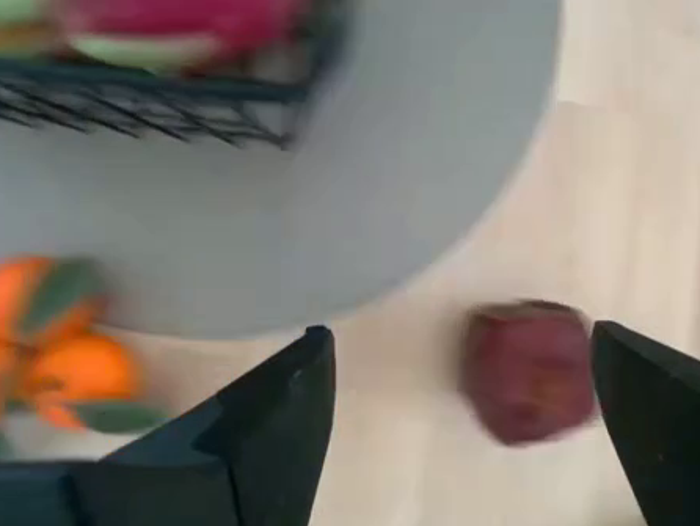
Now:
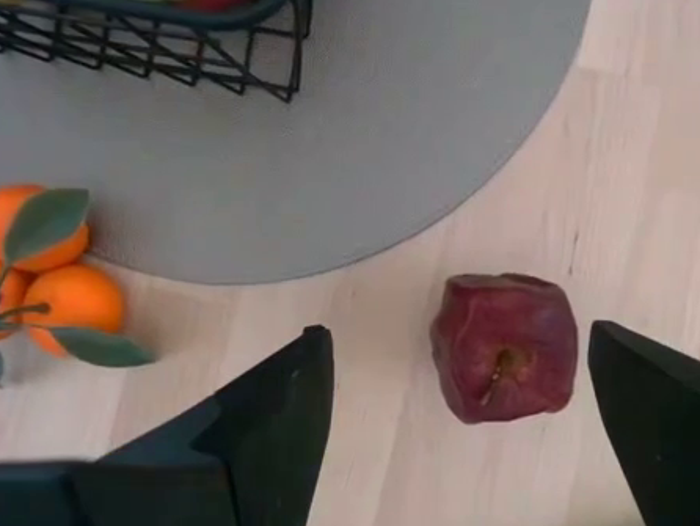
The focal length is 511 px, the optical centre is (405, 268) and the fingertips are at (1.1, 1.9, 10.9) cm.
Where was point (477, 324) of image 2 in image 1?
[512, 351]
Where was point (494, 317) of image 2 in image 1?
[526, 345]
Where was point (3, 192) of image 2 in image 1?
[3, 268]
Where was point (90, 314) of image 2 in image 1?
[104, 384]
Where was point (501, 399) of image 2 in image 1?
[534, 418]
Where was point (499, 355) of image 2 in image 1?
[532, 378]
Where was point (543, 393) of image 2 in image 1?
[570, 409]
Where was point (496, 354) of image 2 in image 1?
[530, 378]
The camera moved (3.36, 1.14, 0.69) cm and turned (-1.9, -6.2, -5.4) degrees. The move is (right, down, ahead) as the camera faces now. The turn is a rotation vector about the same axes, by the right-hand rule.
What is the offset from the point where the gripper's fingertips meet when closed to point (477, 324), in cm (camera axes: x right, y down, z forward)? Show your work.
In image 1: (512, 351)
Lens distortion: small
With the camera's turn undone = (512, 351) rotated by (1.9, 6.2, 5.4) degrees = (563, 348)
Disparity in x = 563 − 477 = 86 px
Pixels from centre = 563 − 405 = 158 px
Depth = (focal length × move right − pixels from centre × move ahead) ÷ disparity = (511 × 3.36 − 158 × 0.69) ÷ 86 = (1716.96 − 109.02) ÷ 86 = 1607.94 ÷ 86 = 18.7 cm
Right of the camera = (x − centre x) × depth ÷ focal length = (477 − 405) × 18.7 ÷ 511 = 2.6 cm
Down from the camera = (y − centre y) × depth ÷ focal length = (324 − 268) × 18.7 ÷ 511 = 2.0 cm
From the fingertips = (right, down, depth) − fingertips = (2.6, 2.0, 18.7) − (1.1, 1.9, 10.9) = (1.5, 0.1, 7.8) cm
Would closing now pinch that exact spot? no
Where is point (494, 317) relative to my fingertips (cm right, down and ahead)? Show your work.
In image 1: (526, 345)
Lens distortion: small
With the camera's turn undone = (526, 345) rotated by (1.9, 6.2, 5.4) degrees = (578, 344)
Disparity in x = 578 − 494 = 84 px
Pixels from centre = 578 − 405 = 173 px
Depth = (focal length × move right − pixels from centre × move ahead) ÷ disparity = (511 × 3.36 − 173 × 0.69) ÷ 84 = (1716.96 − 119.37) ÷ 84 = 1597.59 ÷ 84 = 19.0 cm
Right of the camera = (x − centre x) × depth ÷ focal length = (494 − 405) × 19.0 ÷ 511 = 3.3 cm
Down from the camera = (y − centre y) × depth ÷ focal length = (317 − 268) × 19.0 ÷ 511 = 1.8 cm
From the fingertips = (right, down, depth) − fingertips = (3.3, 1.8, 19.0) − (1.1, 1.9, 10.9) = (2.2, -0.1, 8.1) cm
Would closing now pinch that exact spot? no
